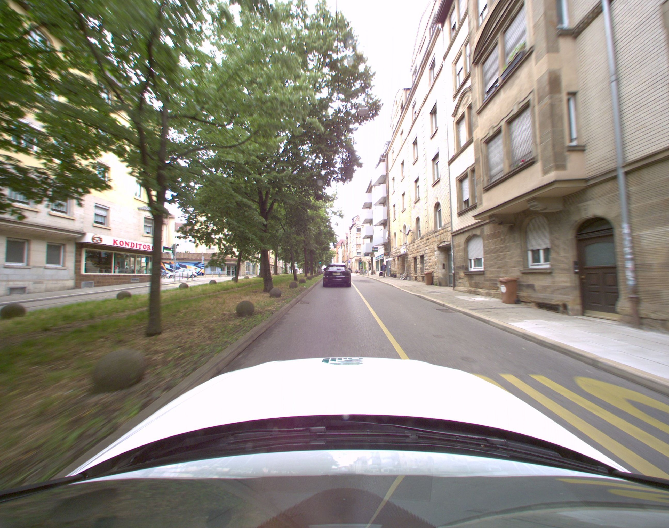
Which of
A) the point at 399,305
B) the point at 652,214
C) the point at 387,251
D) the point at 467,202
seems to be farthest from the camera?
the point at 387,251

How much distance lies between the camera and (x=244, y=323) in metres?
5.95

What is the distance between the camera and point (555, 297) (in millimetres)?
7425

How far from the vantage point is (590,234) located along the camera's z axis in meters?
6.56

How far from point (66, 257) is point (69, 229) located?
6.62 feet

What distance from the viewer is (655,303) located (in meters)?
5.11

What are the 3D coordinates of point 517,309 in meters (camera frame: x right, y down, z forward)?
(5.48, 1.44, 7.71)

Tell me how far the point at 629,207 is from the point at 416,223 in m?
16.0

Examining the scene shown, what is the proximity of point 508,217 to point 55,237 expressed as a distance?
83.9 ft

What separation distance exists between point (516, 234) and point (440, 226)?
8.36 meters

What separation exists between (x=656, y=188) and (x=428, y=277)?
41.4 ft

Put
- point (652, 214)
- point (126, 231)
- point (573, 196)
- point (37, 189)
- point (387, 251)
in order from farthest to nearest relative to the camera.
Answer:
point (387, 251), point (126, 231), point (573, 196), point (37, 189), point (652, 214)

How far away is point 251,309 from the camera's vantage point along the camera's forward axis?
6905 millimetres

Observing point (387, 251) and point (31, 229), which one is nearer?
point (31, 229)

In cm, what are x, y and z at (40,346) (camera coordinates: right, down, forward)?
(-511, 143, 428)

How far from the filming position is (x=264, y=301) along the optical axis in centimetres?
911

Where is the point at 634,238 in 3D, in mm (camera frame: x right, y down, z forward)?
(6450, -527, 5467)

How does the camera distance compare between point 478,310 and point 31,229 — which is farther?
point 31,229

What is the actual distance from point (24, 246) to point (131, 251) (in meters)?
7.21

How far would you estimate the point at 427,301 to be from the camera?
10.9m

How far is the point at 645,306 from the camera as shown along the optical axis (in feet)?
17.2

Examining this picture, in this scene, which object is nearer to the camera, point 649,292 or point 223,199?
point 649,292

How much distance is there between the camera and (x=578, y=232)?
7077mm
